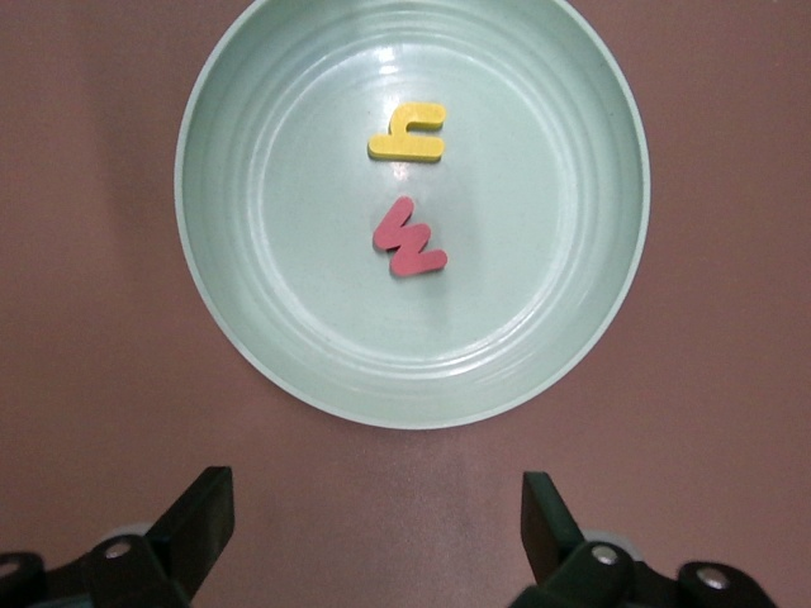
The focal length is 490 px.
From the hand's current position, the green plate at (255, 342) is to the left.
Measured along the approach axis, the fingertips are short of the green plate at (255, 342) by 48 millimeters.
